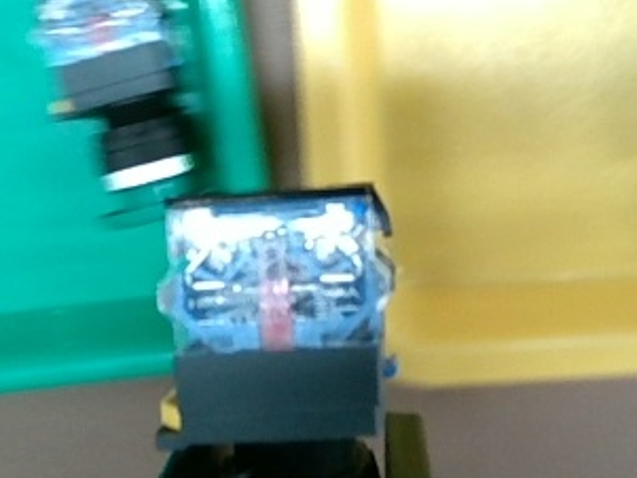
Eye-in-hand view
real distance the surface at (585, 445) to the surface at (64, 60):
22.1 cm
the surface at (28, 358) distance from lens:
27.7 cm
larger camera distance the surface at (178, 445) or the surface at (11, 392):
the surface at (11, 392)
